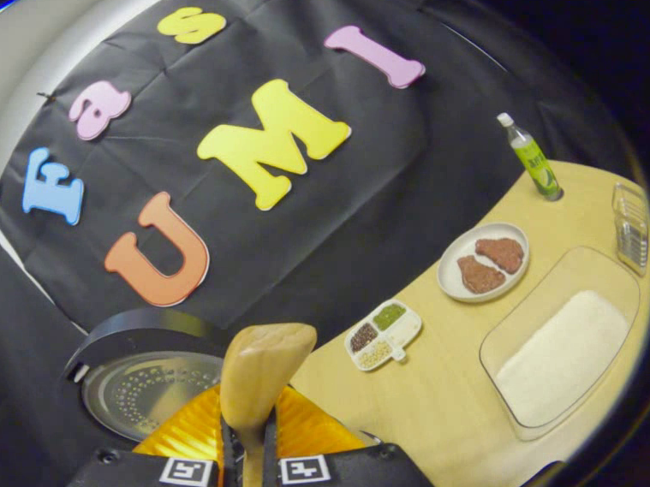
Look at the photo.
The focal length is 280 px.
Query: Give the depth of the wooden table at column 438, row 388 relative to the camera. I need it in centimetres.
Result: The depth is 35.7 centimeters.
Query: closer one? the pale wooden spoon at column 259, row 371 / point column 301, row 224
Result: the pale wooden spoon at column 259, row 371
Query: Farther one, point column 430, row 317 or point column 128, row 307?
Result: Point column 128, row 307 is the more distant one.
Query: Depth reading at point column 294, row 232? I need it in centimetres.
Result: I'd estimate 72.8 centimeters.
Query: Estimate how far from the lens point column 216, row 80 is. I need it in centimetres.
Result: Its depth is about 64.9 centimeters.
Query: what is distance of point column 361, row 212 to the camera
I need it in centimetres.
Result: Maybe 75.1 centimeters.
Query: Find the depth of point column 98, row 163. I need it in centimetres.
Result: Somewhere near 60.7 centimeters.
